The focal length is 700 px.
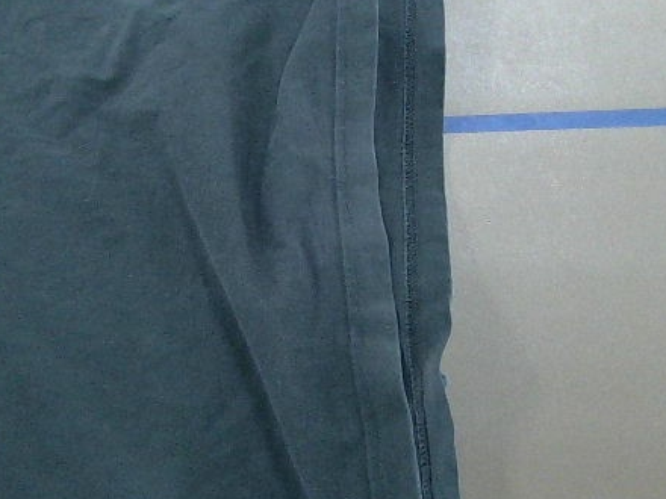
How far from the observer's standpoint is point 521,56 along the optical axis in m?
0.38

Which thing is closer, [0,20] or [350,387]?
[350,387]

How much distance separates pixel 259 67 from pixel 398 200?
0.11 m

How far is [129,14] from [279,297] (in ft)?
0.66

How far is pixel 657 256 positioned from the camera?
342mm

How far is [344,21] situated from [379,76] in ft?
0.13

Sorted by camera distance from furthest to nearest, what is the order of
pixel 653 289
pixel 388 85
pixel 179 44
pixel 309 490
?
pixel 179 44 > pixel 388 85 > pixel 653 289 > pixel 309 490

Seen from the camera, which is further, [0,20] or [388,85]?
[0,20]

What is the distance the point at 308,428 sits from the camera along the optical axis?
31.7 centimetres

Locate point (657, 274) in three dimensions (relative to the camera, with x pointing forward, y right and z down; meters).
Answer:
(0.339, 0.153, 0.012)

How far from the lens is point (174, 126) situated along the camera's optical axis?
37.6cm

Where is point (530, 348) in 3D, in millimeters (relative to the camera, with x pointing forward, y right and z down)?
(331, 92, 46)

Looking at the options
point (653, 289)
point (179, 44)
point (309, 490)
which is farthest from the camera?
point (179, 44)

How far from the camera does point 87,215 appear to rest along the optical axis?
0.36 meters

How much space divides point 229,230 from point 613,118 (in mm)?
205

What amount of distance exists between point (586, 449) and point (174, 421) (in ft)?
0.61

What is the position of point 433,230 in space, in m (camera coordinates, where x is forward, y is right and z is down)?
(0.346, 0.049, -0.009)

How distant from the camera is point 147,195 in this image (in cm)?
36.8

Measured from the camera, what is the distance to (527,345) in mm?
332

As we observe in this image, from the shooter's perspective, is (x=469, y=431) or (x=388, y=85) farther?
(x=388, y=85)

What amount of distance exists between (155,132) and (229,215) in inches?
2.72

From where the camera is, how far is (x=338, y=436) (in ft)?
1.03

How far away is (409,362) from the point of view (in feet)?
1.03
